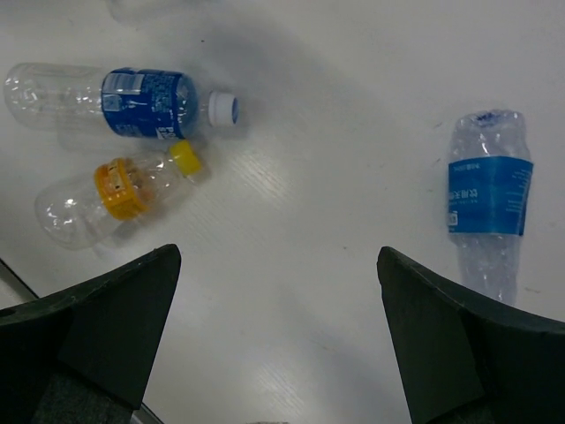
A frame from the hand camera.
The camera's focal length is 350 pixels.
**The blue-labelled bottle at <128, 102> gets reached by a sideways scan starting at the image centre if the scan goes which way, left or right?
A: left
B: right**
A: left

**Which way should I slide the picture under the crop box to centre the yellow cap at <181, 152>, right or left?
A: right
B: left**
A: right

